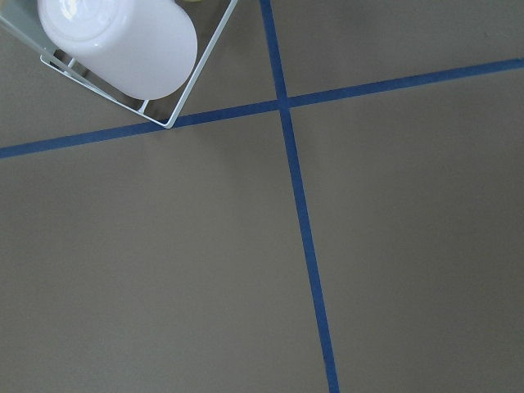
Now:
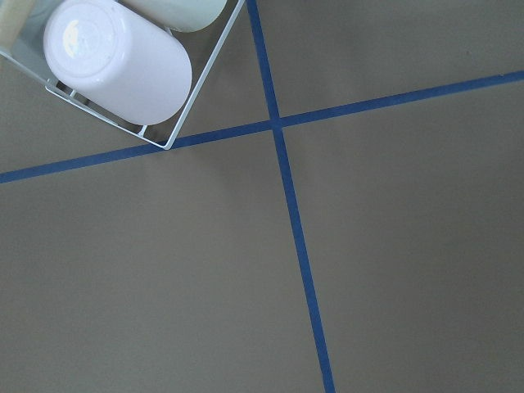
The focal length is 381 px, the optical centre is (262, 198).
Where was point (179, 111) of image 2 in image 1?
[182, 87]
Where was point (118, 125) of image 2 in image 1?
[117, 101]
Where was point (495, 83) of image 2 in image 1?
[513, 66]
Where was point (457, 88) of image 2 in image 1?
[473, 70]
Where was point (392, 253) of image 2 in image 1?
[400, 241]
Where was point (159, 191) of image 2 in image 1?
[159, 171]
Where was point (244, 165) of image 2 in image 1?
[249, 147]
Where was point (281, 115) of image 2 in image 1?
[288, 95]
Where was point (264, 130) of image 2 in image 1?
[270, 110]
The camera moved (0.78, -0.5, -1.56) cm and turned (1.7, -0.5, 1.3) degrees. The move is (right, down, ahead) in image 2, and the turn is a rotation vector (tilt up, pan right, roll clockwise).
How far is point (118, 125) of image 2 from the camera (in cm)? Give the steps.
Match in image 1: (117, 101)
Lens distortion: small
Corrected for the turn = (117, 101) rotated by (-1.7, 0.5, -1.3) degrees = (120, 116)
Parallax in y = 116 − 125 = -9 px, too small to triangulate
Depth ≈ 37.1 cm
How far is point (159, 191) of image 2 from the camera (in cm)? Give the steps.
Match in image 1: (159, 171)
Lens distortion: small
Corrected for the turn = (159, 171) rotated by (-1.7, 0.5, -1.3) degrees = (162, 185)
Parallax in y = 185 − 191 = -6 px, too small to triangulate
Depth ≈ 37.8 cm
